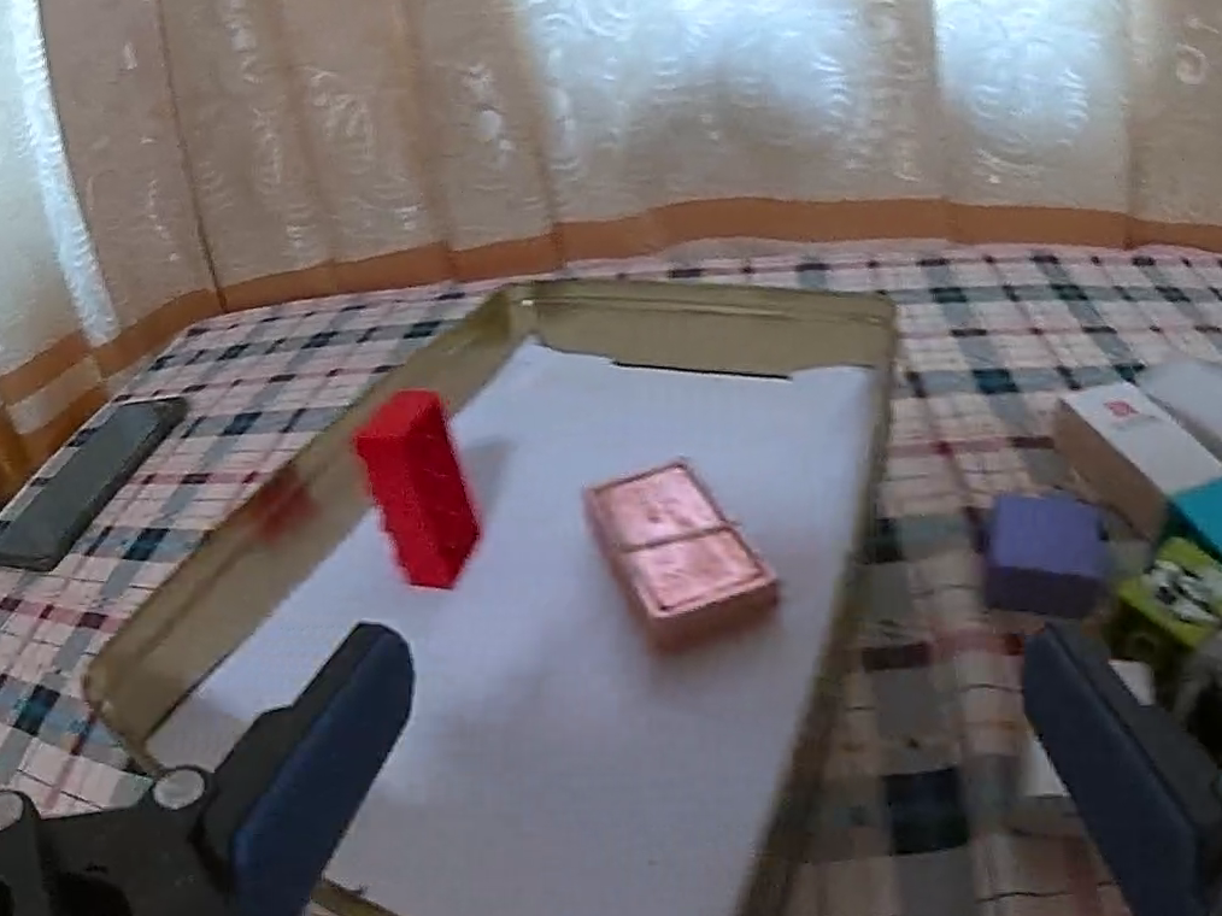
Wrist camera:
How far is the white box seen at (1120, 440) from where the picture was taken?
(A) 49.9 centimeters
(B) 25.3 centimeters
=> B
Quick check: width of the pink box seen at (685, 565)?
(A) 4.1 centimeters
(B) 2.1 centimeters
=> A
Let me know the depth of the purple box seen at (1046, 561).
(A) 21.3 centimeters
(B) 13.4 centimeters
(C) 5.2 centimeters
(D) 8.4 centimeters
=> A
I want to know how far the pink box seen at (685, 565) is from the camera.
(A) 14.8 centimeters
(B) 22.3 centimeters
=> B
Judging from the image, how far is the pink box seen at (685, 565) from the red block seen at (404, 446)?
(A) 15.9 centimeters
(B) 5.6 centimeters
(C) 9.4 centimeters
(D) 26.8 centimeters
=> C
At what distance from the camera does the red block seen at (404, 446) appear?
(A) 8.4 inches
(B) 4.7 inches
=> A
